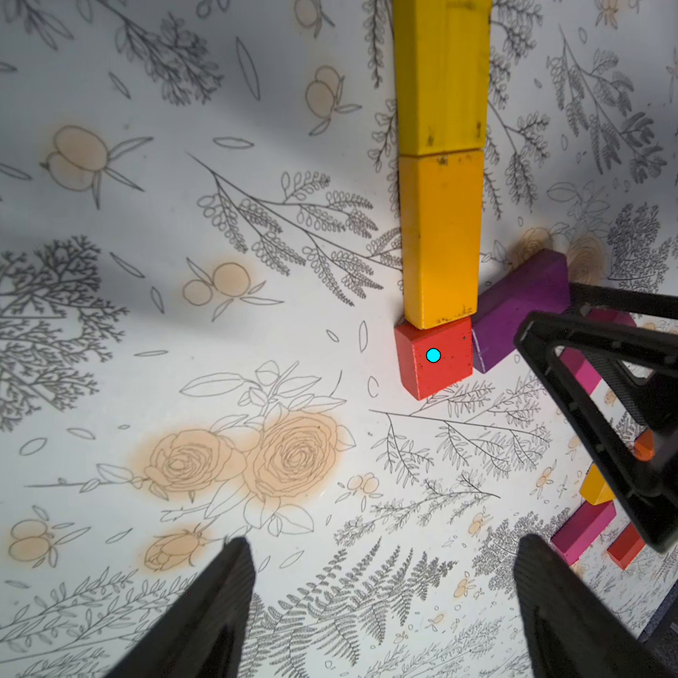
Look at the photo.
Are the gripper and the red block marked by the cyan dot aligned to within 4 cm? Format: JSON {"answer": true}
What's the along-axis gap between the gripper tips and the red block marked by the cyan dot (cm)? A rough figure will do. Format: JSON {"answer_cm": 8}
